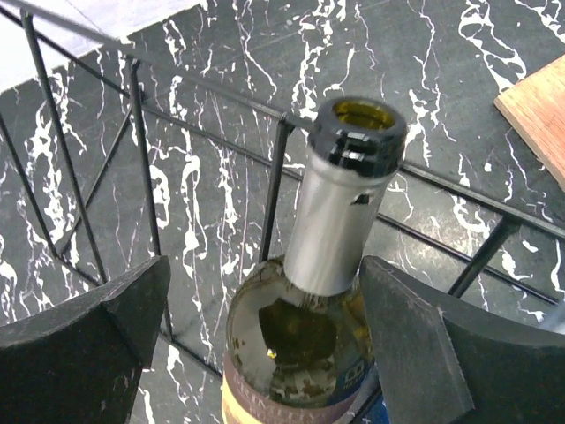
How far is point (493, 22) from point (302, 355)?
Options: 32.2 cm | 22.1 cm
32.2 cm

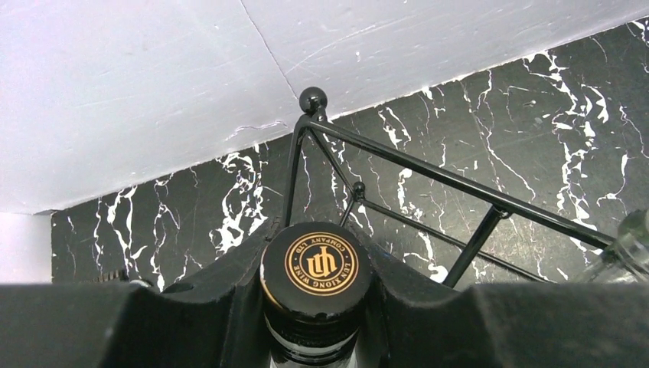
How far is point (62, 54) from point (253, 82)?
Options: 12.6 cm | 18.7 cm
12.6 cm

